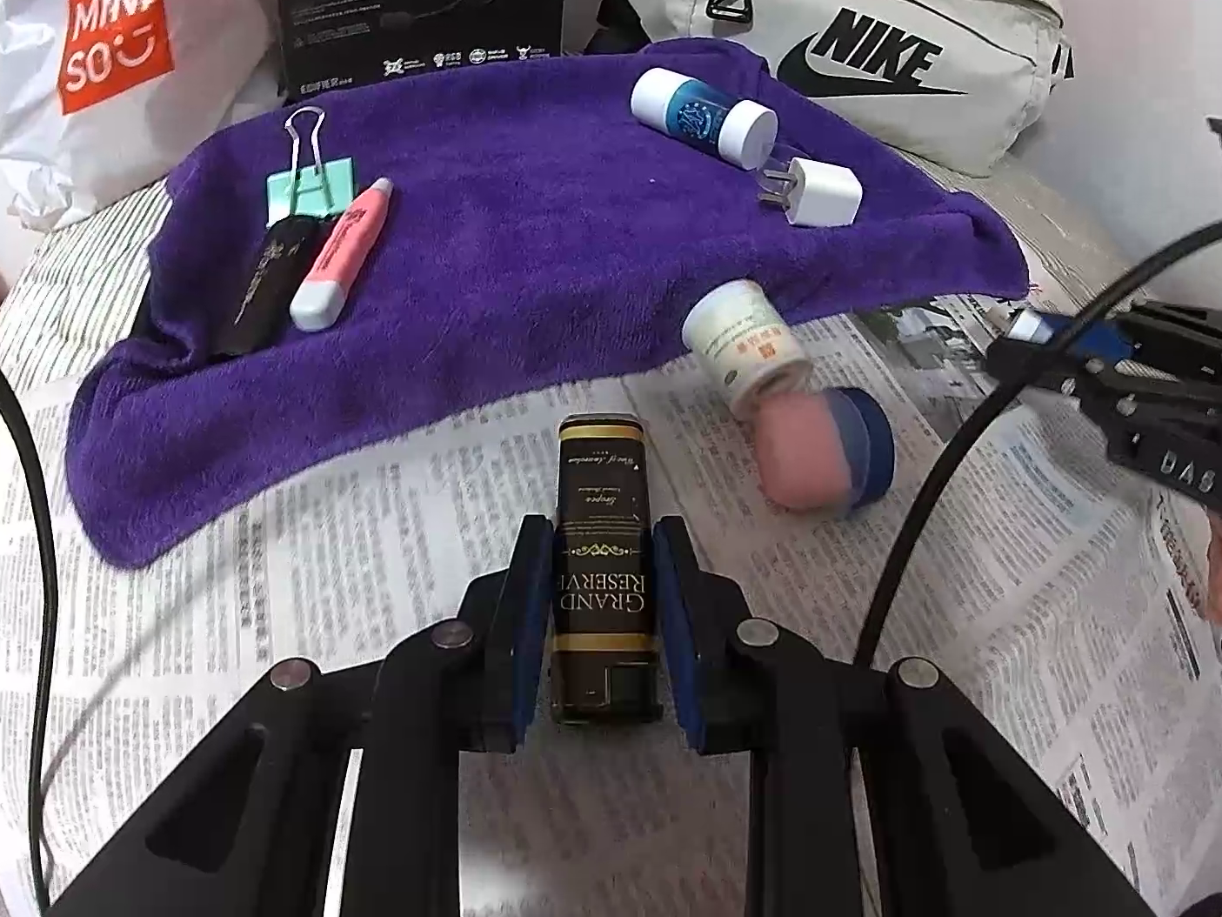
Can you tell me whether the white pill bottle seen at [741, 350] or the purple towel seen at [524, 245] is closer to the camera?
The white pill bottle
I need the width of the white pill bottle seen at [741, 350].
2.6 cm
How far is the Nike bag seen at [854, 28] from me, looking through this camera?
26.8 cm
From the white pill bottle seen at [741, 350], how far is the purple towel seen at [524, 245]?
9.7 cm
